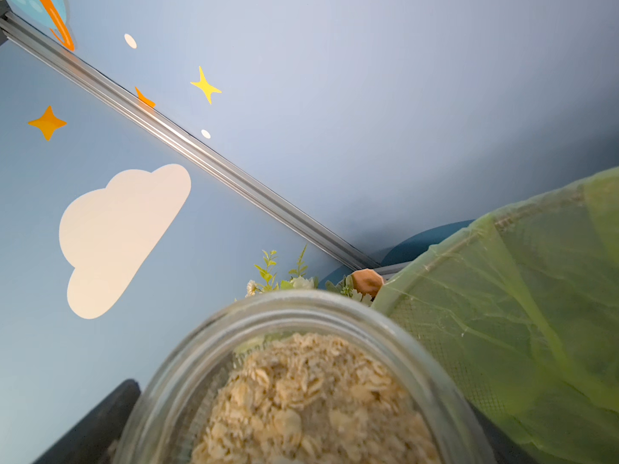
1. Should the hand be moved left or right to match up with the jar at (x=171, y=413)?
left
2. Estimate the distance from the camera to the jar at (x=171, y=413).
7.4 cm
